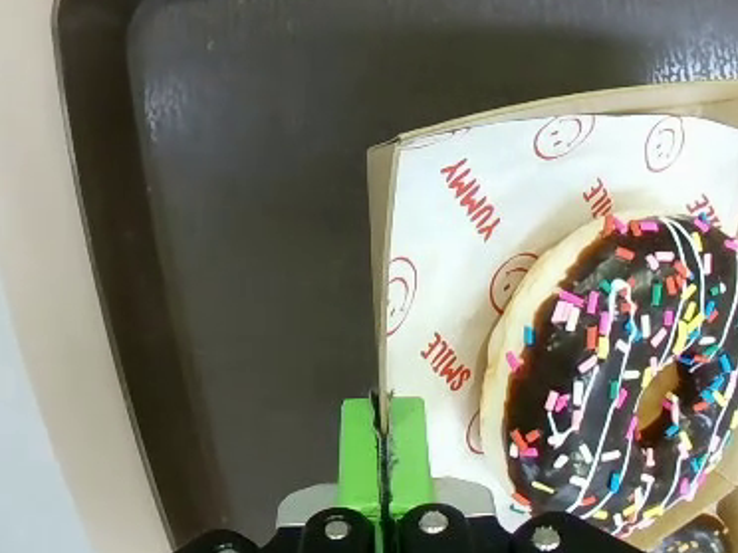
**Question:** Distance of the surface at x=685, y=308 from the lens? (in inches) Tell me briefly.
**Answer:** The camera sees the surface at x=685, y=308 at a depth of 6.4in.

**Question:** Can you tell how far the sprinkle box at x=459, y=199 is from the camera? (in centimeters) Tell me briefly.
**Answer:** The camera is separated from the sprinkle box at x=459, y=199 by 14.6cm.

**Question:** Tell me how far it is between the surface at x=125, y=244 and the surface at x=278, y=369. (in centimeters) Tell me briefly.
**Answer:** Going straight from the surface at x=125, y=244 to the surface at x=278, y=369 covers 8.3cm.

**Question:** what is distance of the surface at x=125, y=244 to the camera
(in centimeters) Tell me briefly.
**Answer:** Relative to the camera, the surface at x=125, y=244 sits at a depth of 27.9cm.

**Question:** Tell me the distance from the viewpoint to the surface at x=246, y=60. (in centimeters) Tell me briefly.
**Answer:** In this image, the depth of the surface at x=246, y=60 is roughly 26.0cm.

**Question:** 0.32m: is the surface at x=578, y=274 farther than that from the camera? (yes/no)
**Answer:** no

